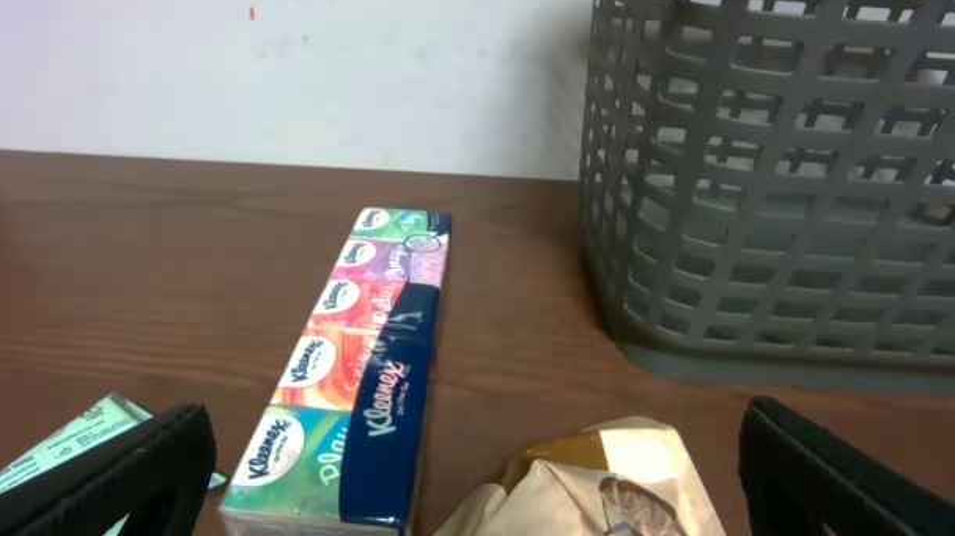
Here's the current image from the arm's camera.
[request] In this image, is the crumpled beige packet at (609, 481) less than 30 cm from the tips of the fingers?
[reply] Yep.
[request] you're the gripper. is the Kleenex multipack at (367, 362) less than 7.2 cm from your fingertips?
[reply] Nope.
